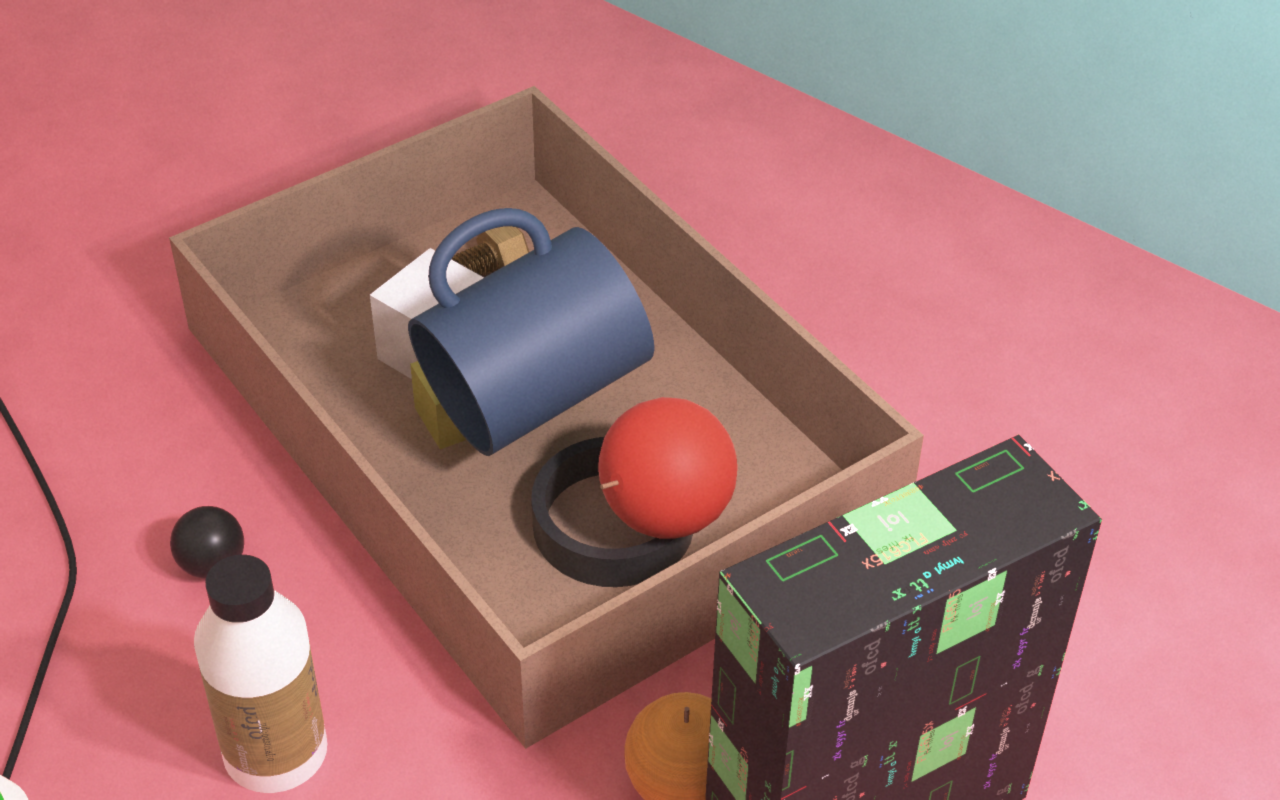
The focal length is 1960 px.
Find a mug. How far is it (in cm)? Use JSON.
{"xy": [527, 331], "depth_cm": 104.6}
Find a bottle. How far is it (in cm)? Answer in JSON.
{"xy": [259, 678], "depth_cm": 91.5}
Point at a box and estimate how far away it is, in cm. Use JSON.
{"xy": [903, 641], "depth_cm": 80.6}
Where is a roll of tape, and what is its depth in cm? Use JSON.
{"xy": [583, 555], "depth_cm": 105.7}
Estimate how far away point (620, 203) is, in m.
1.23
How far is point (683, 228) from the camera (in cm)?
117.2
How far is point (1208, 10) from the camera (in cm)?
114.1
